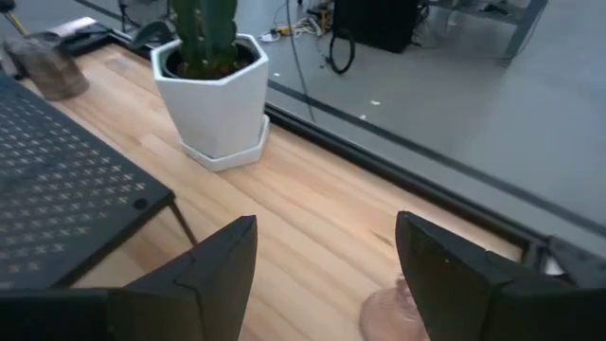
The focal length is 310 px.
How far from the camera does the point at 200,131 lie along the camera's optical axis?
15.13 inches

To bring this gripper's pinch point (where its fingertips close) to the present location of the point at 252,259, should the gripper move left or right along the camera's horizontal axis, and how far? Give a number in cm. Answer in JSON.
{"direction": "left", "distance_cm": 2.5}

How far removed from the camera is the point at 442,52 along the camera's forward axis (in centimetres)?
240.1

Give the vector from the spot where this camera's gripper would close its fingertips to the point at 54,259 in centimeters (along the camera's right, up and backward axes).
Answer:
(-17.2, -3.8, -9.1)

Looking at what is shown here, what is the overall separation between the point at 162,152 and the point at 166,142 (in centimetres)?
2.2

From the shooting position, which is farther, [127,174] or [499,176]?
[499,176]

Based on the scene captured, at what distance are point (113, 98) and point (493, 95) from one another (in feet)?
7.264

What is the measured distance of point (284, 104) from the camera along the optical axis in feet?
6.427

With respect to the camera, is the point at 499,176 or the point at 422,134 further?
the point at 422,134

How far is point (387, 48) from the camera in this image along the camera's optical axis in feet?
8.157

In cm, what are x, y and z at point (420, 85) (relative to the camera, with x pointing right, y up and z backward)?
(82.8, 59.9, -209.7)

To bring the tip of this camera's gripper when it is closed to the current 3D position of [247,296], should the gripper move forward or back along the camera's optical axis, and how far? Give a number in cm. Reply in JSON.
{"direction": "back", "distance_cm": 1.9}

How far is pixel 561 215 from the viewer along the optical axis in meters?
1.402

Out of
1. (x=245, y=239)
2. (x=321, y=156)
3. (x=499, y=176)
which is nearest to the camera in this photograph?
(x=245, y=239)

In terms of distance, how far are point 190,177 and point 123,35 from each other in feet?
1.544

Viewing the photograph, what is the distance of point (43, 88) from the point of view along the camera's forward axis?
1.724 feet

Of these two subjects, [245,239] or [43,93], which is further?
[43,93]

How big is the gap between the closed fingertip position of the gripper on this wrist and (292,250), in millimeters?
255

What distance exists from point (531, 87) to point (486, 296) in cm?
260.2

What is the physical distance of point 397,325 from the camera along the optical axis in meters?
0.280

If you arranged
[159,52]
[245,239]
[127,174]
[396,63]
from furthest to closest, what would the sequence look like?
[396,63] → [159,52] → [127,174] → [245,239]

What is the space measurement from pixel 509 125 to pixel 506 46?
1.047 metres

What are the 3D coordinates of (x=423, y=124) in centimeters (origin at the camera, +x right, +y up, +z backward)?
(73.5, 28.9, -182.2)

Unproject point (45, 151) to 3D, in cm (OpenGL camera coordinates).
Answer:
(-22.3, 1.9, -26.6)

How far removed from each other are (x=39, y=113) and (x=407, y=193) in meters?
0.434

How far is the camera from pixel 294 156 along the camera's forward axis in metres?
0.451

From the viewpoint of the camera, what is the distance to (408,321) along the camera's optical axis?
0.849 ft
